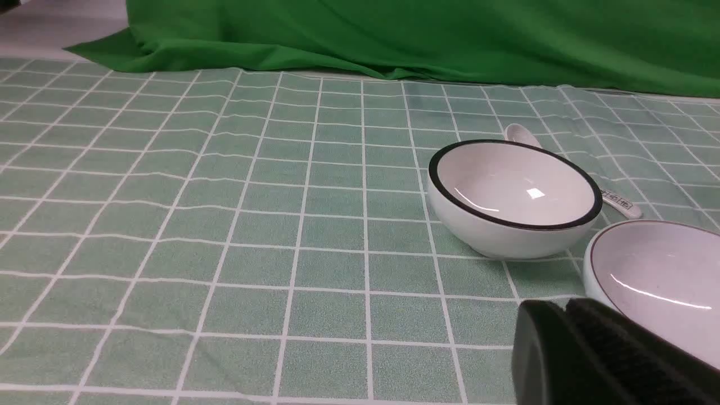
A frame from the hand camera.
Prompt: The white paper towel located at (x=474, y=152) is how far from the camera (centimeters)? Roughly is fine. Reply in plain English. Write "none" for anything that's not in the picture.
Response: none

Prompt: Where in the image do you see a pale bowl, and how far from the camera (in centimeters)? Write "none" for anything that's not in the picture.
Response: (x=658, y=281), 34 centimetres

